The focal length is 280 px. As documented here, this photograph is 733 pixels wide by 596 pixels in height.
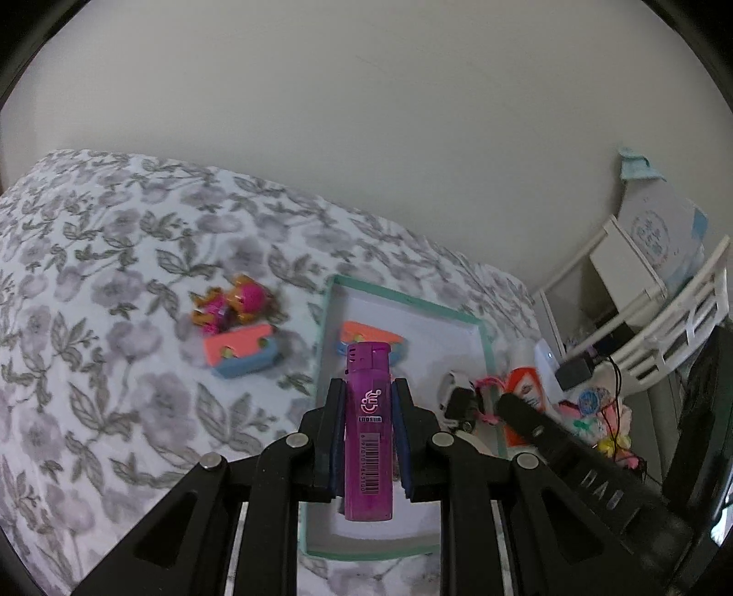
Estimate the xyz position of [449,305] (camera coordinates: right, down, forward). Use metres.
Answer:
(0.132, -0.016, 0.428)

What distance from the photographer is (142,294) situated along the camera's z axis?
243 millimetres

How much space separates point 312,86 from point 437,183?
27.5 centimetres

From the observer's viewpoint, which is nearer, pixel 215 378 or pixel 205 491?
pixel 205 491

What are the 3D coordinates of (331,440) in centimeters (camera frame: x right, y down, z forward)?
(-1.1, 3.9, 8.1)

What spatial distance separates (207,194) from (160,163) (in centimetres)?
16.2

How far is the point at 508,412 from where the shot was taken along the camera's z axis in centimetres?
14.4

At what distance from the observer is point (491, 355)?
1.215 ft

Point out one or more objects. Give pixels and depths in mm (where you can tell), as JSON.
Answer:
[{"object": "white shelf", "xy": [642, 293]}, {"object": "purple lighter", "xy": [369, 431], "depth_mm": 110}, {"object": "floral bedspread", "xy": [114, 274]}]

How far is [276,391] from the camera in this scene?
256mm

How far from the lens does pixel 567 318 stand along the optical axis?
705mm

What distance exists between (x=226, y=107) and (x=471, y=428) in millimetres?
609

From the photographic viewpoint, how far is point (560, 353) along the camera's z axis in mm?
512

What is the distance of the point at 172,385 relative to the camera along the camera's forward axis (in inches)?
8.41

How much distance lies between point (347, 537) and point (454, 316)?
12.26 inches

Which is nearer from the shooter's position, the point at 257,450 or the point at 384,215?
the point at 257,450

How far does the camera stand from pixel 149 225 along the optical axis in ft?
0.954
